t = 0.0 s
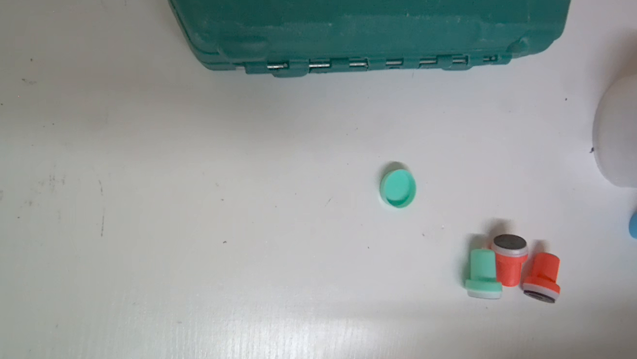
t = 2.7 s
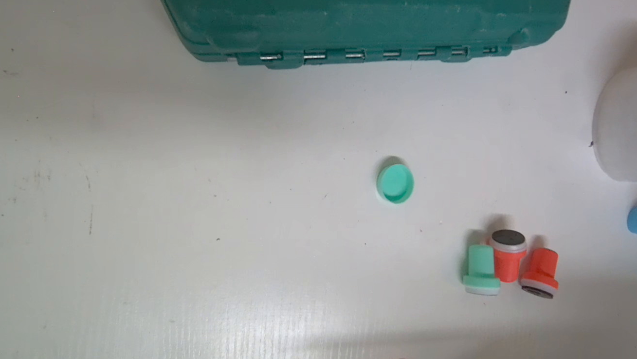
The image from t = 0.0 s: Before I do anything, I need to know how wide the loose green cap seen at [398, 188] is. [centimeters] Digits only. 2.8
